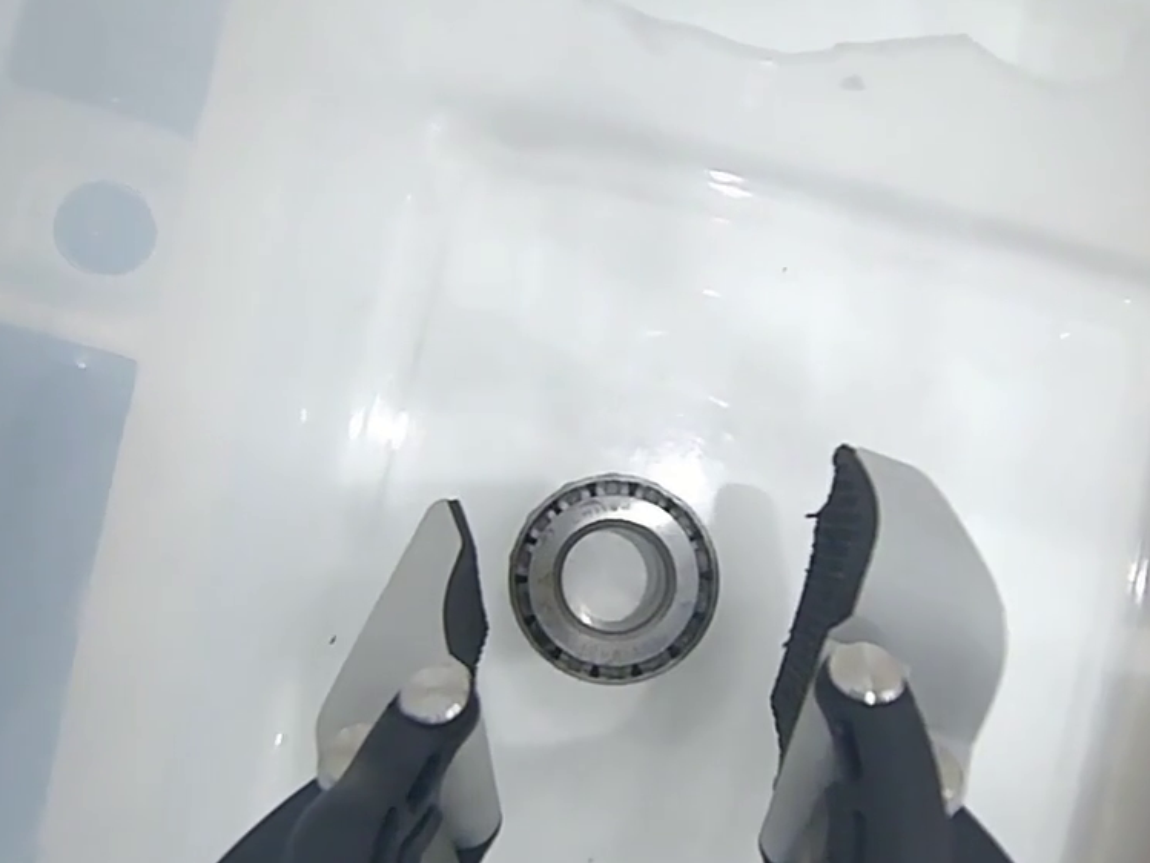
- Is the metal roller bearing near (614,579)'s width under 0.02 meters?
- No
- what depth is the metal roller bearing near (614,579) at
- Its depth is about 0.139 meters.
